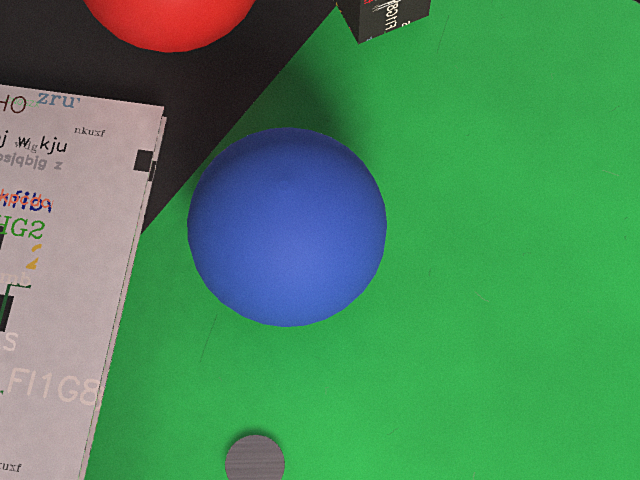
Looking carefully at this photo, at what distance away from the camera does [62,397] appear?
1.266 ft

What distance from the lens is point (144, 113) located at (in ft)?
1.397

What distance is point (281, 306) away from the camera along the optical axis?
14.21 inches

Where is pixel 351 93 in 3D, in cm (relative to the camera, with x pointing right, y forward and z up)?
(1.2, 43.9, 5.6)

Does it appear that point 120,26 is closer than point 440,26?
Yes

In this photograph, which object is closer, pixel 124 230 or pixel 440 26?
pixel 124 230

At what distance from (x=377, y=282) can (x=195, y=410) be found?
0.079m

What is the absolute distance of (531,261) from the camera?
0.414m

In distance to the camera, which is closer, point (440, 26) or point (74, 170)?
point (74, 170)

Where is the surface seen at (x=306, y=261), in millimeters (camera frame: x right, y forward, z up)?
(-4, 352, -7)

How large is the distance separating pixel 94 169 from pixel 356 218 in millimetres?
113

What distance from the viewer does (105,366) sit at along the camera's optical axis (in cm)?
39.8

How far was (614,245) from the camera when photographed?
0.416 meters

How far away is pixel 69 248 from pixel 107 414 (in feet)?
0.199

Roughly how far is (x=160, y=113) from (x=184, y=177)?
0.025 meters

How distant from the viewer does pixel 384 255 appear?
415 mm

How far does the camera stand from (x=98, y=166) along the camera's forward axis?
41.8 centimetres
